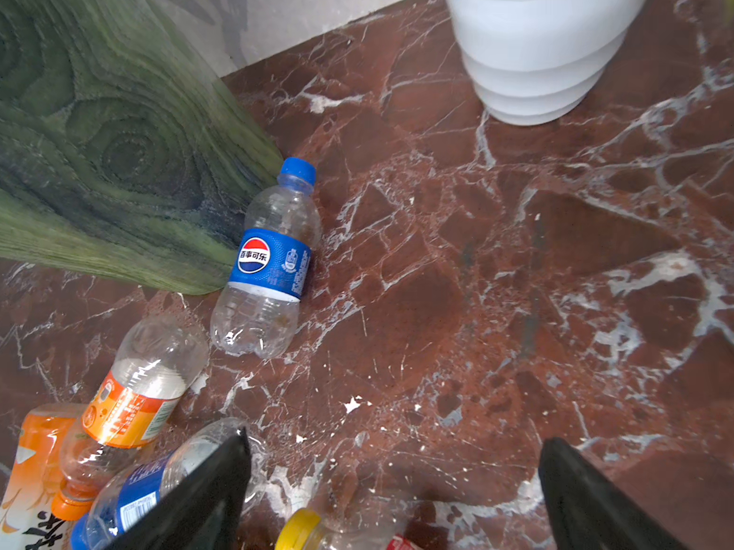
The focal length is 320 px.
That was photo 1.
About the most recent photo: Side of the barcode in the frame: left.
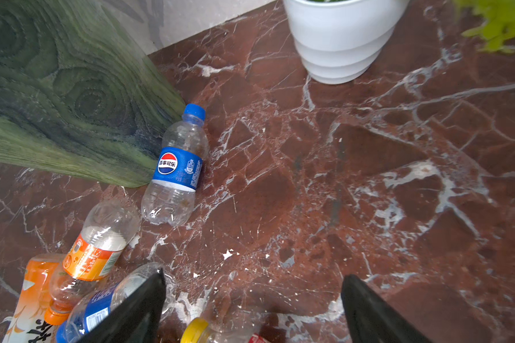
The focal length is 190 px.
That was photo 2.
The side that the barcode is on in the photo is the left.
